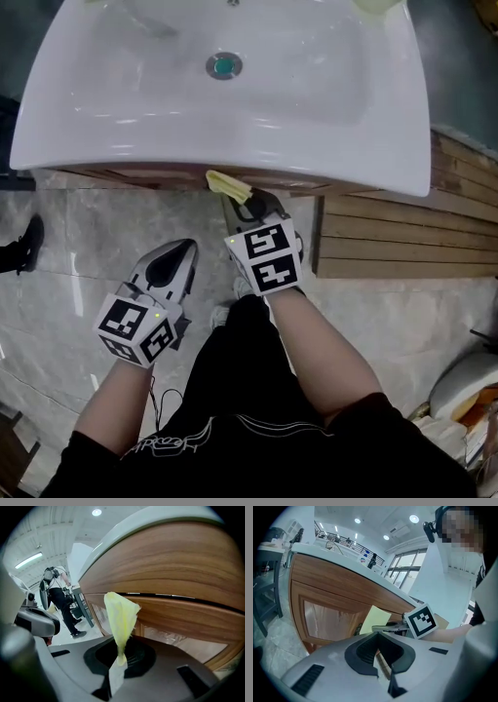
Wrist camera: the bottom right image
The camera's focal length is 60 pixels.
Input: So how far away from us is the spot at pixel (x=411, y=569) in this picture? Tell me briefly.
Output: I'd estimate 2.933 meters.
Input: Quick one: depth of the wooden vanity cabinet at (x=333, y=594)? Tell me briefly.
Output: It's roughly 0.131 meters from the lens.
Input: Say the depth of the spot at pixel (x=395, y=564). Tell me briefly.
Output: Close to 4.381 meters.
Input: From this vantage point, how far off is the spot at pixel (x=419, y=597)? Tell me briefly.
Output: 2.071 meters.
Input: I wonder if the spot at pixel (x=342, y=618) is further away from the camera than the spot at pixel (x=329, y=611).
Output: Yes.
